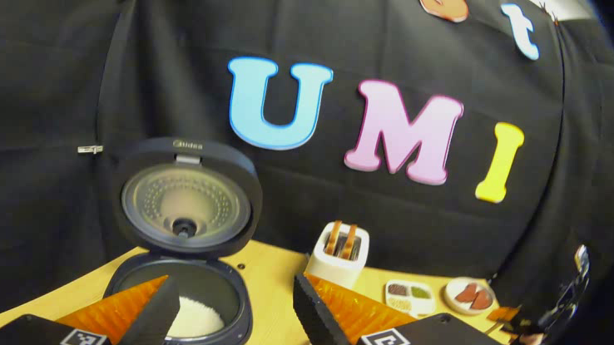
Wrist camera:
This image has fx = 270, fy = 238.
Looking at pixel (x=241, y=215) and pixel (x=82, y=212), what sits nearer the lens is pixel (x=241, y=215).
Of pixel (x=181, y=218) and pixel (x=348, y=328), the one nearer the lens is pixel (x=348, y=328).
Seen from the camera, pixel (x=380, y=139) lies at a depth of 79.1 centimetres.
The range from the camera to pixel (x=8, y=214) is 41.4 centimetres.
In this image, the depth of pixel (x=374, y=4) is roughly 67.6 centimetres.
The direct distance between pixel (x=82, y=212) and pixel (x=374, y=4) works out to 136.6 centimetres.
